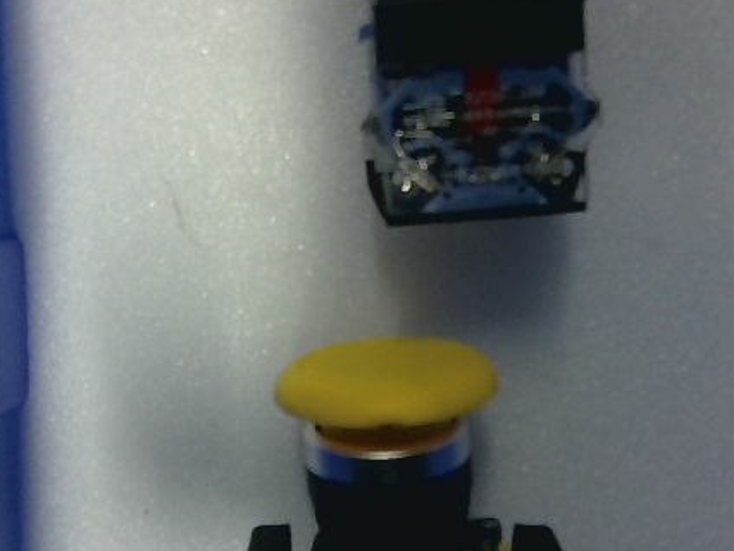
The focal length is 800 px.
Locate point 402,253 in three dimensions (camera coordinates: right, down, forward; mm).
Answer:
(7, -4, 160)

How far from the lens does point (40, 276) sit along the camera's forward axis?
0.519ft

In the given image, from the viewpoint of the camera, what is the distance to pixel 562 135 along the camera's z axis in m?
0.128

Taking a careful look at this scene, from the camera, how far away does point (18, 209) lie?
0.513ft

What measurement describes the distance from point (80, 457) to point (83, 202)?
5.2 centimetres

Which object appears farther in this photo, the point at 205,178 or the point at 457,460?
the point at 205,178

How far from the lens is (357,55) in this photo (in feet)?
0.508

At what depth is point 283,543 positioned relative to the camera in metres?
0.139

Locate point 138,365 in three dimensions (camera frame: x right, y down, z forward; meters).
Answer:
(-0.046, 0.018, 0.161)

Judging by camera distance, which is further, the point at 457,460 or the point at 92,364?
the point at 92,364

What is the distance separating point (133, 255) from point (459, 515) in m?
0.080

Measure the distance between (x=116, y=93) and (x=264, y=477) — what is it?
0.083 metres

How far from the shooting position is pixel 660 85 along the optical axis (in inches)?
6.15

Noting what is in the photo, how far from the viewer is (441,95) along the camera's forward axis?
12.6cm

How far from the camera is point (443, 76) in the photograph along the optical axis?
0.125m

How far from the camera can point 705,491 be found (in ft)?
0.547

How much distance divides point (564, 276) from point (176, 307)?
0.078 meters

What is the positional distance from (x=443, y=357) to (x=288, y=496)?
46 millimetres

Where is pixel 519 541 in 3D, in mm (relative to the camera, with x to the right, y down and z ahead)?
(27, 48, 143)
